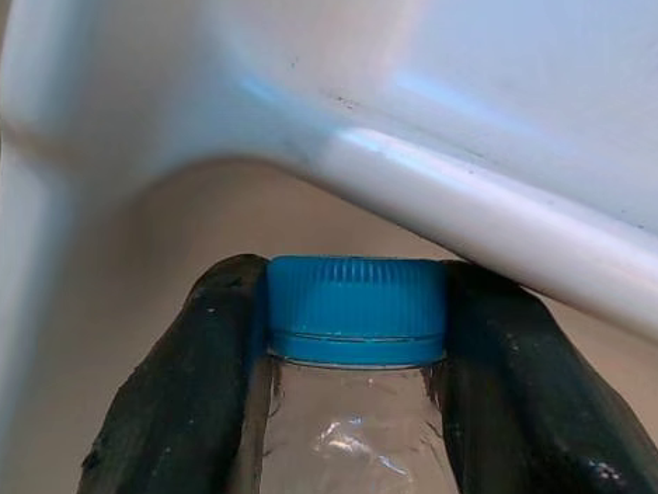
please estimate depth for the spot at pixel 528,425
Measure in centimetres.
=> 6 centimetres
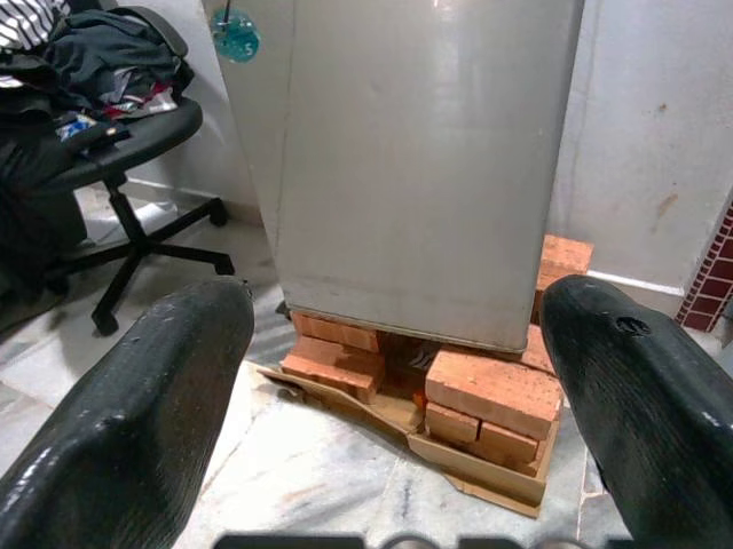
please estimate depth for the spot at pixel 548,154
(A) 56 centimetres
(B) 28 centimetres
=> (A)
